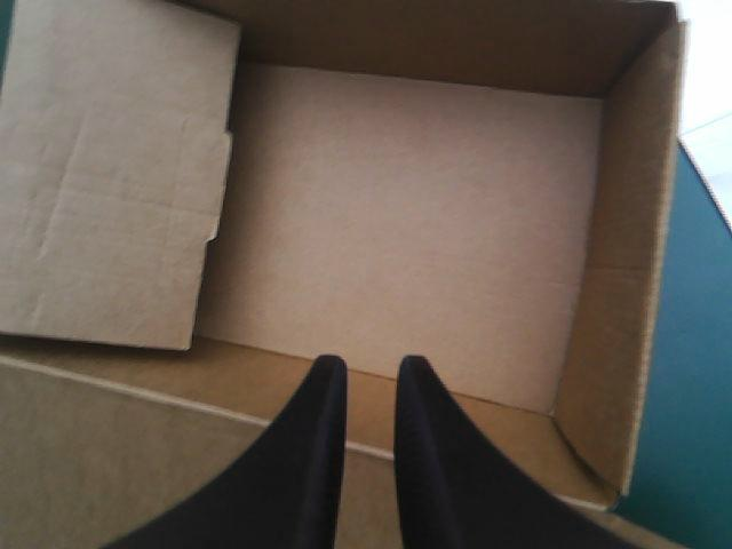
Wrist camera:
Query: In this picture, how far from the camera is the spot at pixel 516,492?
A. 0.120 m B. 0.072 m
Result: B
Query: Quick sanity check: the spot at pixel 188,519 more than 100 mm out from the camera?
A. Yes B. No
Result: B
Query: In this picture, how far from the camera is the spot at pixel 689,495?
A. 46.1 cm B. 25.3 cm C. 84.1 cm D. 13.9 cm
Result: B
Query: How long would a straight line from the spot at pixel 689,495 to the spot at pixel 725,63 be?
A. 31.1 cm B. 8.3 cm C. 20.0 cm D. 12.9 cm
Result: C
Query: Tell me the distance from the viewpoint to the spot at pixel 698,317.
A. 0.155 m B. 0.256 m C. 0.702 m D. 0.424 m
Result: B
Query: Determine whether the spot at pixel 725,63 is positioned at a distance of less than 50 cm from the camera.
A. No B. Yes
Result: B
